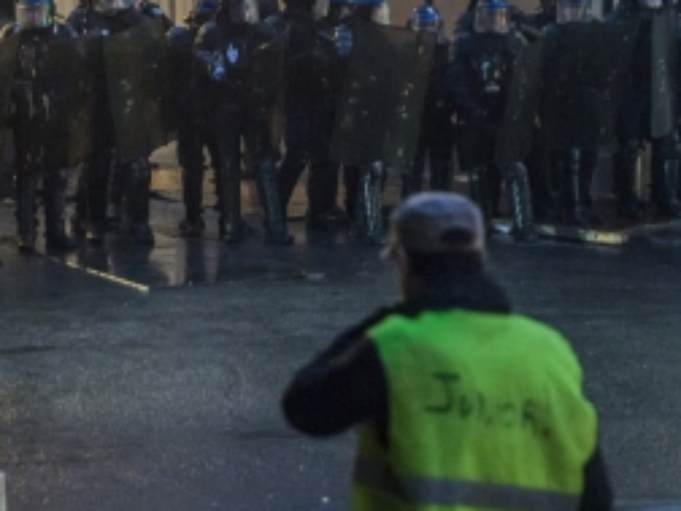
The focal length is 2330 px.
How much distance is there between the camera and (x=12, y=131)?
51.0 ft

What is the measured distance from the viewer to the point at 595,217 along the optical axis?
17.0m

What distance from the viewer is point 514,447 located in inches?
174

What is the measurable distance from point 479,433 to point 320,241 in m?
11.7

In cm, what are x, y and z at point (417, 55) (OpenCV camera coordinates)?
(53, -137, 1594)

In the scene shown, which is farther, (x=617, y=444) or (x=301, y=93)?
(x=301, y=93)

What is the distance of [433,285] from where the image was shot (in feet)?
14.8

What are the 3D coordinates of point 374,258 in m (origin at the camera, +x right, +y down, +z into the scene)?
(0.22, 0.02, 15.26)

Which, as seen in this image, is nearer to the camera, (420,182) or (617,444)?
(617,444)

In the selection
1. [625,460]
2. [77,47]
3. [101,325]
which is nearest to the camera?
[625,460]

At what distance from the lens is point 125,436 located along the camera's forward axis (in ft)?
33.4

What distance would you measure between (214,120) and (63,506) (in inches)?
289

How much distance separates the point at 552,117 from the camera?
16.5 metres

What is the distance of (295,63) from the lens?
1637 centimetres

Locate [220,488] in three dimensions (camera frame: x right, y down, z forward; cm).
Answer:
(-48, 93, 928)

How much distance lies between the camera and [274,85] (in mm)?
15993

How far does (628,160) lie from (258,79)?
293 cm

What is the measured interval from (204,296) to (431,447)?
31.3 feet

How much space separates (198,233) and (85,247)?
922 mm

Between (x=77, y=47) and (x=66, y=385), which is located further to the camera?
(x=77, y=47)

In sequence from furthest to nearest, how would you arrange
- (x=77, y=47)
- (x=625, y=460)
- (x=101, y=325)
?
(x=77, y=47)
(x=101, y=325)
(x=625, y=460)

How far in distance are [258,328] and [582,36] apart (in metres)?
4.72

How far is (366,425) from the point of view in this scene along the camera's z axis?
4517 millimetres
